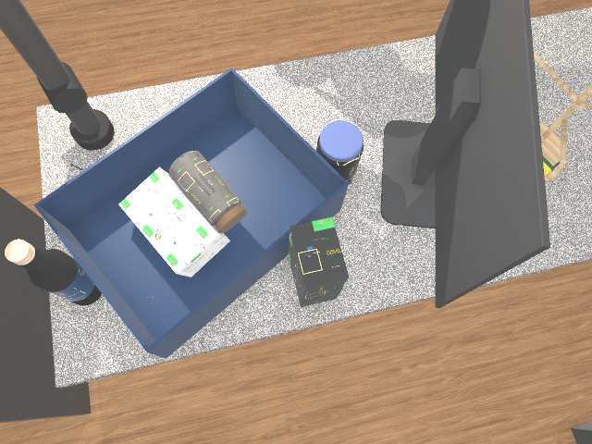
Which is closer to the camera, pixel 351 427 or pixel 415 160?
pixel 415 160

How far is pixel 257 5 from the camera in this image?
203.2 centimetres

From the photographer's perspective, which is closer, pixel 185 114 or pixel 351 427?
pixel 185 114

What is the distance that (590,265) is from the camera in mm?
1679

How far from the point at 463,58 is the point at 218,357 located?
3.824 feet

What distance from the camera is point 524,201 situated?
497mm

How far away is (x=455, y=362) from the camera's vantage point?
1.554m

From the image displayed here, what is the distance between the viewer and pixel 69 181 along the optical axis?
76.7 cm

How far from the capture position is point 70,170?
0.905m

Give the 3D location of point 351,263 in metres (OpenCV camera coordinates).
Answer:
(0.099, 0.074, 0.859)

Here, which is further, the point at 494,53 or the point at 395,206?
the point at 395,206

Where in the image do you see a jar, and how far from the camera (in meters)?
(207, 191), 0.756 meters

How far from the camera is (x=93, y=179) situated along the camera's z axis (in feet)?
2.638

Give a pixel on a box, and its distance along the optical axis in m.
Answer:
(173, 224), 0.791 m

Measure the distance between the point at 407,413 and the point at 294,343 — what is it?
0.411m

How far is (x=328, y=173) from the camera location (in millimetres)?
806

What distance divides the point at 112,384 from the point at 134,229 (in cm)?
85.4

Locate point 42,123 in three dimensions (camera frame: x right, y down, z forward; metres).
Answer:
(-0.496, -0.193, 0.937)

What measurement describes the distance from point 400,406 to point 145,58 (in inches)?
62.97
